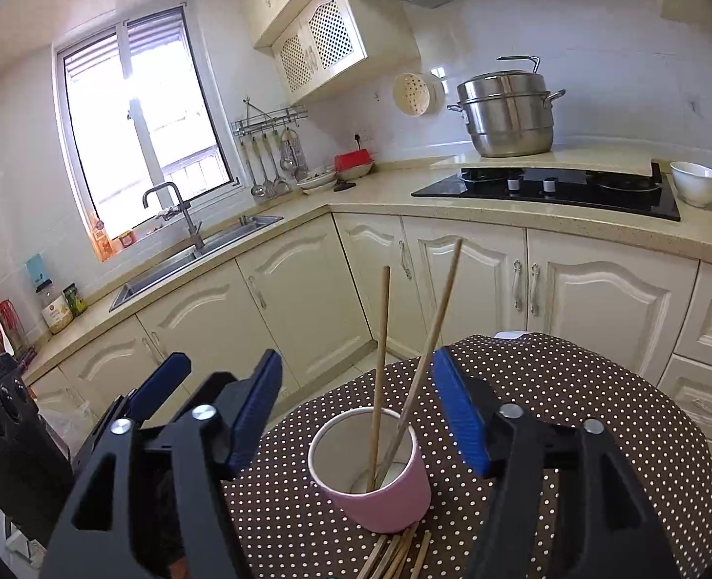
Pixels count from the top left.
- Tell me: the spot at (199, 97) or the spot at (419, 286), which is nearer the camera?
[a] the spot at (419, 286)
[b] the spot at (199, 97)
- a
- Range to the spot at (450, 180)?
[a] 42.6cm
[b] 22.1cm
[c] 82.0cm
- c
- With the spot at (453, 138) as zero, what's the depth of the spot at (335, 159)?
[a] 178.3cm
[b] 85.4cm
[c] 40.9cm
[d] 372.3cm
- c
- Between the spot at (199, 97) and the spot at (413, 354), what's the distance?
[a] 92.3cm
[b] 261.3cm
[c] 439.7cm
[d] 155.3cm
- d
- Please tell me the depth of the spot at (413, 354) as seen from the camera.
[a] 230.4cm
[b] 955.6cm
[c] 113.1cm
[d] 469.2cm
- c
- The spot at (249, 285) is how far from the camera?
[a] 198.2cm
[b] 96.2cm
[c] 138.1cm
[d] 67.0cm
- b
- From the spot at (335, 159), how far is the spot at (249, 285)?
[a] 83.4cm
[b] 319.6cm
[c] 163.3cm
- a
